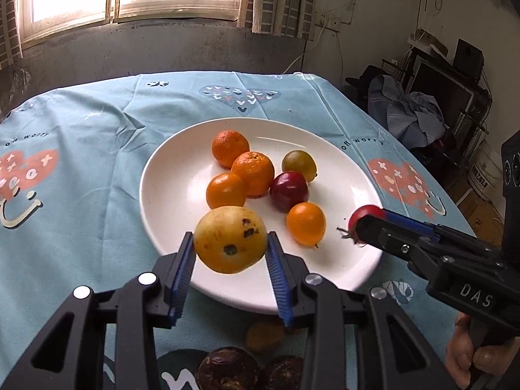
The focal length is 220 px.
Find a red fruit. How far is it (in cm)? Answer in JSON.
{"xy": [366, 213], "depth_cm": 13.3}
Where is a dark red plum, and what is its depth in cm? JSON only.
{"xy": [289, 187], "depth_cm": 21.0}
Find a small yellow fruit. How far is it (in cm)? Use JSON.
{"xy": [264, 337], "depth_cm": 12.3}
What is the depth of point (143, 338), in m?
0.048
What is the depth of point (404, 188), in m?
0.260
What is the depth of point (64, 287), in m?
0.136
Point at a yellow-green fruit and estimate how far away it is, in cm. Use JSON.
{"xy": [299, 166], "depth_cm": 23.8}
